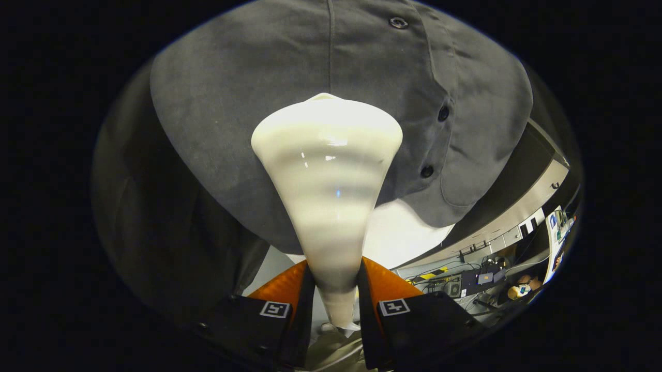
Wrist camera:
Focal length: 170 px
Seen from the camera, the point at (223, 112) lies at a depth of 3.8 in.
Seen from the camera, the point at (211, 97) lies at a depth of 3.2 in.
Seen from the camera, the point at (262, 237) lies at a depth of 9.1 in.
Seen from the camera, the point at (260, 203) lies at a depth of 7.1 in.
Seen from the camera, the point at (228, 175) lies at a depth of 5.7 in.
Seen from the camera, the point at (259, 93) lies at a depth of 3.7 in.
